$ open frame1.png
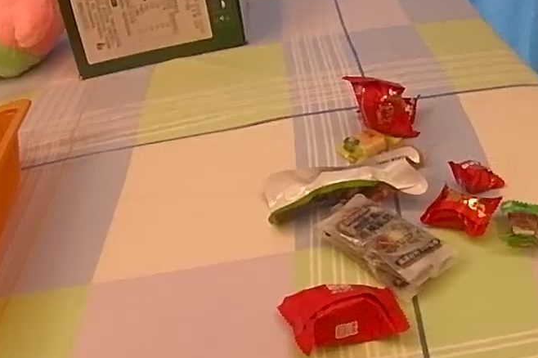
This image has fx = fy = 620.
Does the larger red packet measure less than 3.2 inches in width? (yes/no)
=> Yes
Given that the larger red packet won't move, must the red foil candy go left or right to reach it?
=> Left
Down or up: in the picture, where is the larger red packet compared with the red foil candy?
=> Down
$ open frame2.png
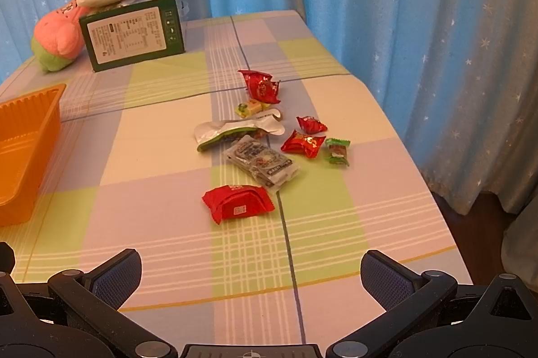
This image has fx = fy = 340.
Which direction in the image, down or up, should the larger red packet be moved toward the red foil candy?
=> Up
